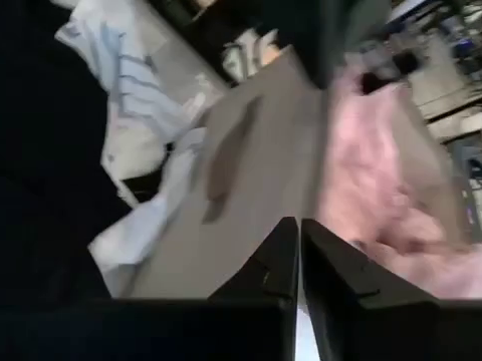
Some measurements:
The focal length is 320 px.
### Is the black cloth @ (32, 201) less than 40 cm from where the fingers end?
Yes

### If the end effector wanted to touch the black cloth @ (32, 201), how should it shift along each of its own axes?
Left 18.7 cm / down 4.5 cm / forward 12.5 cm

